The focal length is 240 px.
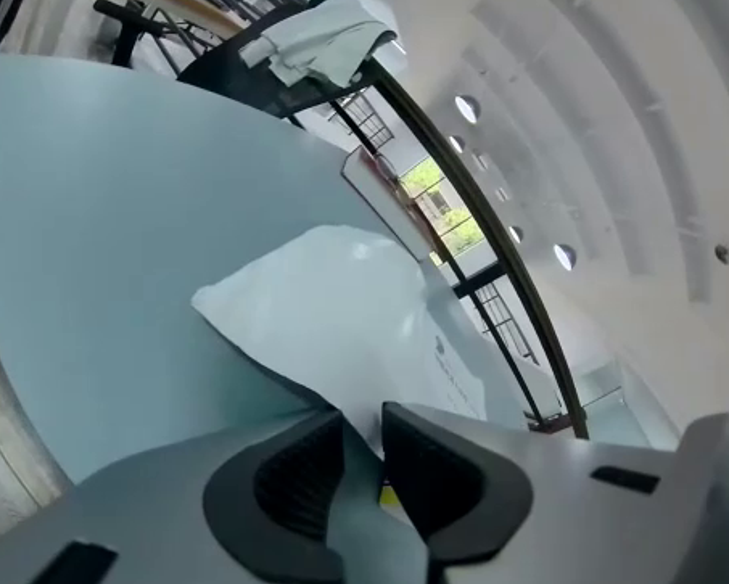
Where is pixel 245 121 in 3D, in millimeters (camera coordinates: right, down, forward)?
(-144, -207, 239)

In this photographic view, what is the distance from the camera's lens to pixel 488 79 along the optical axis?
359.9cm

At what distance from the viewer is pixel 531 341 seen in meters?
4.36

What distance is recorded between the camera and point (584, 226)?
403.2 centimetres

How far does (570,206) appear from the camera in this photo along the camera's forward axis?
13.582ft

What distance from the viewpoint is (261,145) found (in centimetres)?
24.1

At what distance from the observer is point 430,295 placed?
1.599 ft

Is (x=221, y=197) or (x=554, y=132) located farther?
(x=554, y=132)

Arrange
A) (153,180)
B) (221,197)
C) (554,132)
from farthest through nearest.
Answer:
(554,132) > (221,197) > (153,180)

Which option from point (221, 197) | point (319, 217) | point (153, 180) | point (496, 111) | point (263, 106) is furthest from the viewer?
point (496, 111)

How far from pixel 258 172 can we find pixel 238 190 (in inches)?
1.91

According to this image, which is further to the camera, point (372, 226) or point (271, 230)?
point (372, 226)

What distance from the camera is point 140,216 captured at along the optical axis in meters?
0.09

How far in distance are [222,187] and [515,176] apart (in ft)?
22.98

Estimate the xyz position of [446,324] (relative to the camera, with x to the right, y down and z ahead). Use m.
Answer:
(0.165, 0.065, 0.472)

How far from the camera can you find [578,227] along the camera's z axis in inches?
167.69

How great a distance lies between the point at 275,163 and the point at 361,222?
0.16m

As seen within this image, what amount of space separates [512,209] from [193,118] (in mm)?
7779

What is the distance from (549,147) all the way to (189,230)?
5758 mm

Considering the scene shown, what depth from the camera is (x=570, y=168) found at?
344.6cm

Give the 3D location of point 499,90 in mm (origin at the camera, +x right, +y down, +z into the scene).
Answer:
(2692, -3996, 3606)

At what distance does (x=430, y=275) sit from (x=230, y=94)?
801mm

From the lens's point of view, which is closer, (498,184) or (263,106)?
(263,106)
